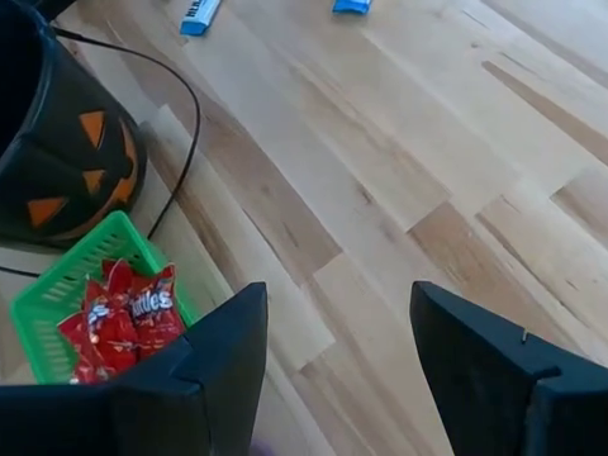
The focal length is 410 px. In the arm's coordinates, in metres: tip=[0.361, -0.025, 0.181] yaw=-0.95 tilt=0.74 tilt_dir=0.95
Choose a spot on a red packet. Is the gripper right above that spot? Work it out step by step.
Red packet: at (155, 316)
Where the gripper would land: (402, 344)
Gap right in the image ≈ -0.148 m
Gap up in the image ≈ 0.015 m
Image right, in the arm's axes = (cos(yaw), sin(yaw)) = (cos(-0.95), sin(-0.95)) = (0.582, -0.813)
Image up, in the arm's axes = (-sin(yaw), cos(yaw)) = (0.813, 0.582)
Move = gap right × image right + gap up × image up = -0.148 × (0.582, -0.813) + 0.015 × (0.813, 0.582) = (-0.074, 0.129) m
Goal = tip + move = (0.361, -0.025) + (-0.074, 0.129) = (0.287, 0.104) m
Distance to move = √((-0.074)² + 0.129²) = 0.149 m
Lined up (within 0.02 m)? 0.149 ≥ 0.02, so no
